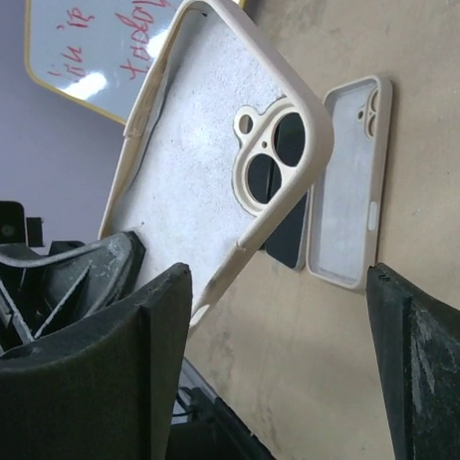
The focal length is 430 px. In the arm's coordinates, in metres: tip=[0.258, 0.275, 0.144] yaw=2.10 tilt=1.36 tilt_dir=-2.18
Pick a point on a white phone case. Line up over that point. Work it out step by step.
White phone case: at (224, 87)
Spot straight below the gripper: (279, 272)
Error right in the image ≈ 0.011 m (measured in the arm's xy plane; from this camera angle, the point appears left of the landing spot)
Error up in the image ≈ 0.058 m
Image right, in the arm's axes = (cos(yaw), sin(yaw)) = (cos(2.10), sin(2.10)) = (-0.505, 0.863)
Image up, in the arm's axes = (-sin(yaw), cos(yaw)) = (-0.863, -0.505)
Move = error right × image right + error up × image up = 0.011 × (-0.505, 0.863) + 0.058 × (-0.863, -0.505) = (-0.056, -0.020) m
New position = tip + move = (0.258, 0.275) + (-0.056, -0.020) = (0.202, 0.255) m
Length of the move = √((-0.056)² + (-0.020)²) = 0.059 m
Lined up already (within 0.02 m)? 0.059 ≥ 0.02, so no
